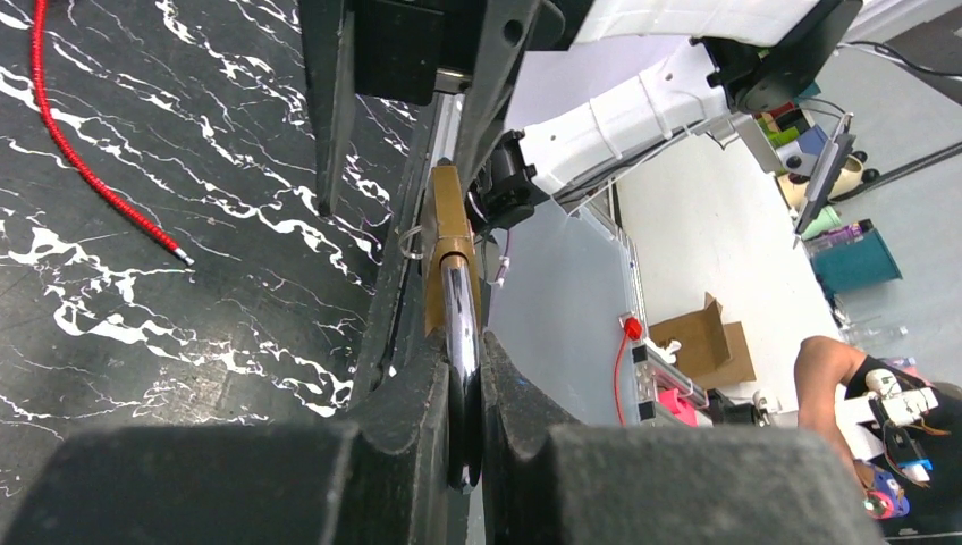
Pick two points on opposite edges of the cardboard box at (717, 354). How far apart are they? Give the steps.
Physical size: about 37.3 cm
Edges: (682, 315), (742, 381)
Size in pixels = sqrt((742 - 682)^2 + (381 - 315)^2) = 89 px
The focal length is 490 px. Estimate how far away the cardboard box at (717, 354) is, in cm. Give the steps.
Distance = focal length * physical size / size in pixels = 490 * 37.3 / 89 = 205.4 cm
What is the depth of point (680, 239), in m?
2.751
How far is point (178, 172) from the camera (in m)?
0.392
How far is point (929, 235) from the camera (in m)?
2.150
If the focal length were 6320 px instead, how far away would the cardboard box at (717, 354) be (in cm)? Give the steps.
Distance = focal length * physical size / size in pixels = 6320 * 37.3 / 89 = 2648.7 cm
